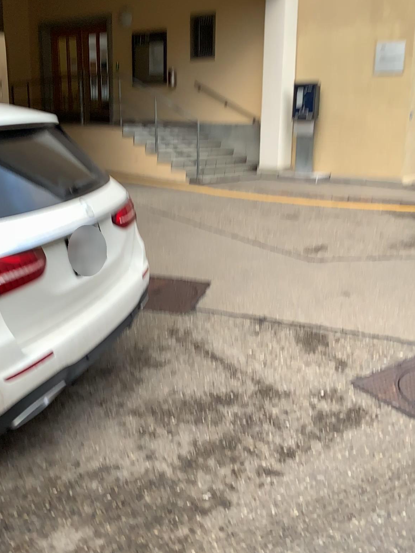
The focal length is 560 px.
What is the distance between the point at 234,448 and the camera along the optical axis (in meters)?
2.44

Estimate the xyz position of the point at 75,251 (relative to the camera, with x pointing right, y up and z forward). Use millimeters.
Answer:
(-567, 107, 2415)

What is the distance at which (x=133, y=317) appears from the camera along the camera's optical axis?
357 cm

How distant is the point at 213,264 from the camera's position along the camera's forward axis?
4673 millimetres

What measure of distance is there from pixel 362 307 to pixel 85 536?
2627 millimetres

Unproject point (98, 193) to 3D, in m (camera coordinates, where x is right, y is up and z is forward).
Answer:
(-0.50, 0.39, 2.60)

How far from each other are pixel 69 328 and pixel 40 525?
0.71 m

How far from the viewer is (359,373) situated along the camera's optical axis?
3.10m

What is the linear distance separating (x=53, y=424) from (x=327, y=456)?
122 cm

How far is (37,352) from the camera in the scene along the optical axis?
207 cm

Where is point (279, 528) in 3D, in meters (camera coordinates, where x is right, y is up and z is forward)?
(0.25, -0.88, 2.01)

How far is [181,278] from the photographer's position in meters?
4.44

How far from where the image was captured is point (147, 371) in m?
3.11

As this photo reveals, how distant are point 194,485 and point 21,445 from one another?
775 mm

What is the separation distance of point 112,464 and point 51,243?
36.6 inches

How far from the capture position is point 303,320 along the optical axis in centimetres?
379

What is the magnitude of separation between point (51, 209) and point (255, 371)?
1.46 metres

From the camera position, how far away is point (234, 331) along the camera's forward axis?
11.8ft
